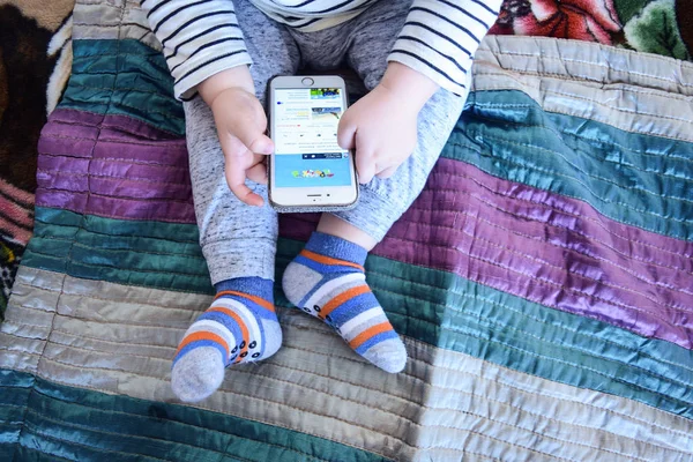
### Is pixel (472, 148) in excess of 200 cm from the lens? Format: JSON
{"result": false}

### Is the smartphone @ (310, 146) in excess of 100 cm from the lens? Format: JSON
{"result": false}

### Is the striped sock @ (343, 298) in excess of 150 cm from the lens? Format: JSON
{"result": false}

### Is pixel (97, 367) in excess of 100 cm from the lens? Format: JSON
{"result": false}

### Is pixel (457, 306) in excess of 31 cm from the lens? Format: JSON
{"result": true}

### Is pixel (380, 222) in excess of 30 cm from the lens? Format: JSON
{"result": true}

